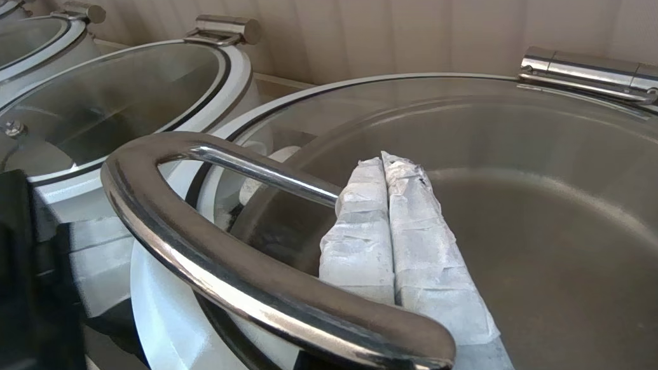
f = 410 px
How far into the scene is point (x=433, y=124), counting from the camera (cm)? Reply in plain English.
It's about 33cm away.
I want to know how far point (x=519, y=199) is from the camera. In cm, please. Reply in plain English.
Its depth is about 31cm.
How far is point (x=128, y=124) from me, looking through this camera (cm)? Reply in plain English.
The camera is 56cm from point (x=128, y=124).
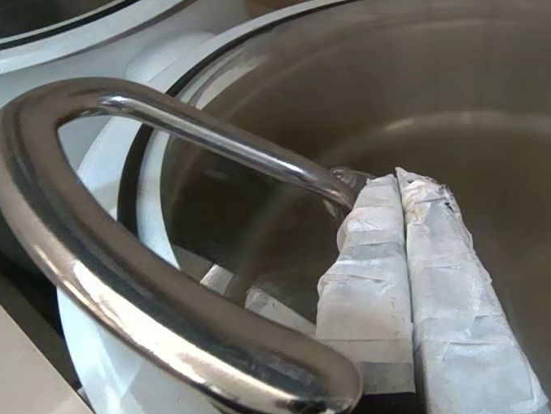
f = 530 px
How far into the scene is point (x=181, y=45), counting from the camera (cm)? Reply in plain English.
It's about 39cm away.
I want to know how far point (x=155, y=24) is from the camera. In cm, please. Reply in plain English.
Its depth is about 39cm.
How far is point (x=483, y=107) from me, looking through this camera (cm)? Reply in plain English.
The camera is 32cm from point (x=483, y=107).
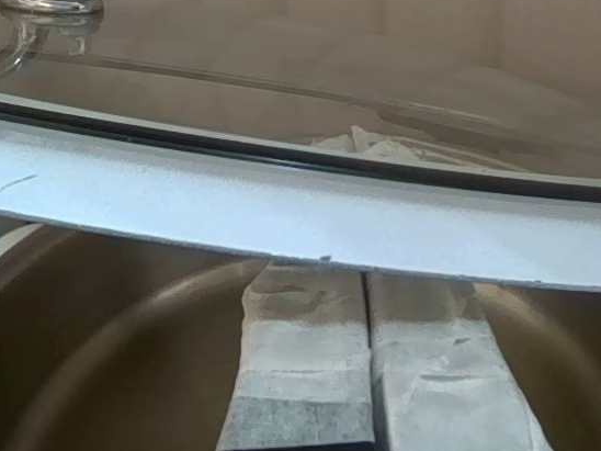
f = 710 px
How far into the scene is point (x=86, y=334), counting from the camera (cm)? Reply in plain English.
It's about 39cm away.
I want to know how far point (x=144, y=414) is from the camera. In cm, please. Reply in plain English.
Its depth is about 37cm.
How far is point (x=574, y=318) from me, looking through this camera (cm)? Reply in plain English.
The camera is 34cm from point (x=574, y=318).
